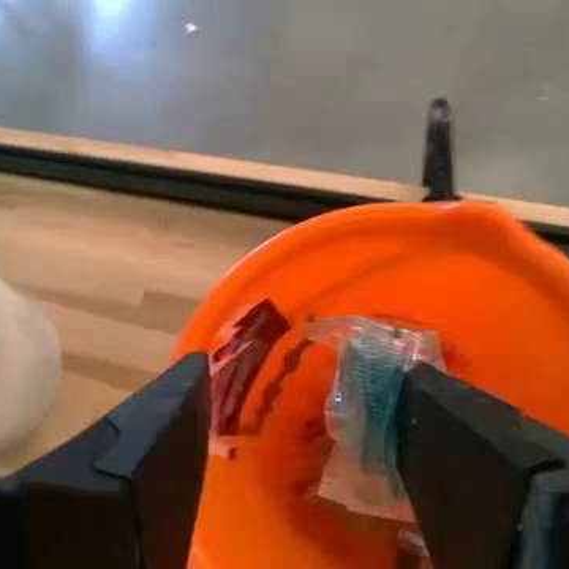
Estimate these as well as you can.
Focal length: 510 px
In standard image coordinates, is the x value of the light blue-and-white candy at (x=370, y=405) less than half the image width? no
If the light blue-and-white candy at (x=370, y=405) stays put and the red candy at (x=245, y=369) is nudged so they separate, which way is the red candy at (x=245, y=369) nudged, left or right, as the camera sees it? left
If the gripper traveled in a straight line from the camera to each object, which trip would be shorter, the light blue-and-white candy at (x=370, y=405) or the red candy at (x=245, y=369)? the light blue-and-white candy
